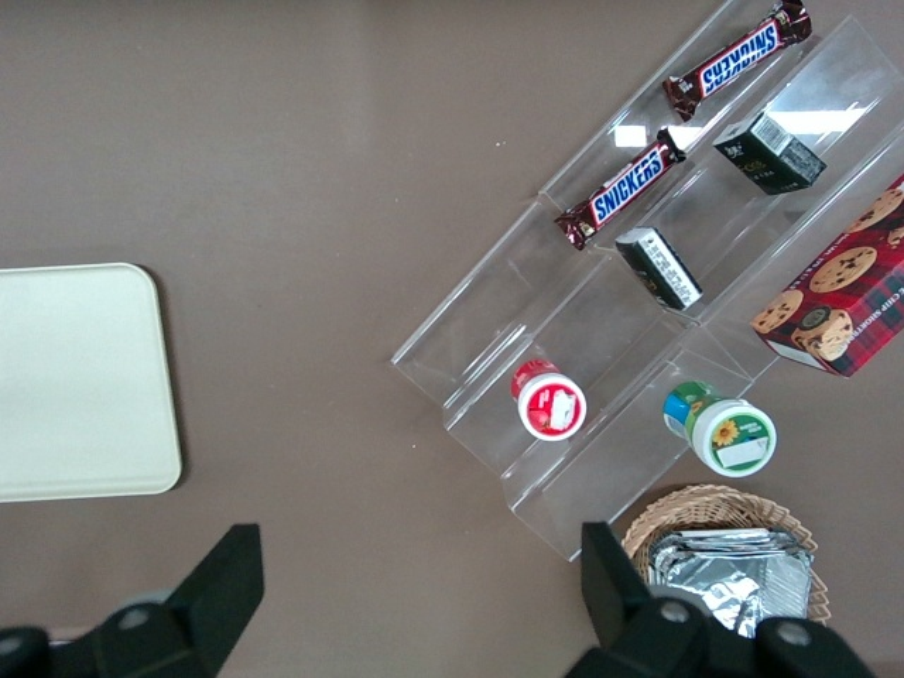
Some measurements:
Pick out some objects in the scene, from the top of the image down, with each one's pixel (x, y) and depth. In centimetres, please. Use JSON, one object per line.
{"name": "small black box", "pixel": [777, 161], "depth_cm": 44.0}
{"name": "chocolate bar", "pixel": [586, 218], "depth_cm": 49.4}
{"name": "small black box", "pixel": [644, 249], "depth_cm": 43.8}
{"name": "clear plastic organizer", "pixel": [531, 294], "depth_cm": 59.5}
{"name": "round wicker basket", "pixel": [705, 506], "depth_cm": 60.9}

